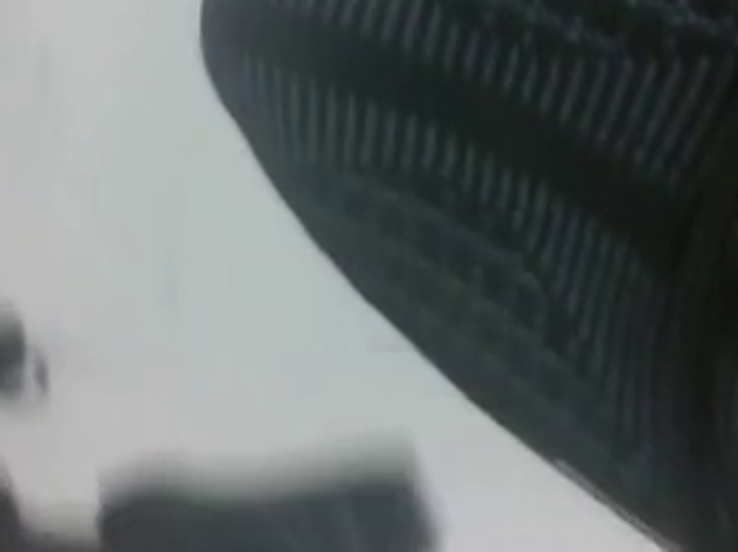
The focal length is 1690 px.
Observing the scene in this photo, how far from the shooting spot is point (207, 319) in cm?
71.0

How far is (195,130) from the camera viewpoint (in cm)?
72.3

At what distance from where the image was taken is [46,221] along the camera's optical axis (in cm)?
80.8

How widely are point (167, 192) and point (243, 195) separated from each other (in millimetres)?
54

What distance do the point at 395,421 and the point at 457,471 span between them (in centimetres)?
3.5

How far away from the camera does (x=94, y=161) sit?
2.560 feet

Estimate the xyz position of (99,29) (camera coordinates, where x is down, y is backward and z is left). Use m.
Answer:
(-0.115, -0.785, 0.126)

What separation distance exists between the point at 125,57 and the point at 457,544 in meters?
0.294

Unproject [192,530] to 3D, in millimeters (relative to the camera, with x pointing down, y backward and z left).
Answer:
(48, -323, 33)

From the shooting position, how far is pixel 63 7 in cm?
81.0

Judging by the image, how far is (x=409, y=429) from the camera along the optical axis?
0.614 m

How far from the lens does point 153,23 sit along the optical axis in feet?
2.463

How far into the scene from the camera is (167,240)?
0.734 m

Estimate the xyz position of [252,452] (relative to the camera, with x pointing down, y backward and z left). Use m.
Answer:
(0.069, -0.677, 0.046)

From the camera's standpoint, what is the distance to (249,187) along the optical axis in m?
0.694

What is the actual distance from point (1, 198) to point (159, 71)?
141 mm
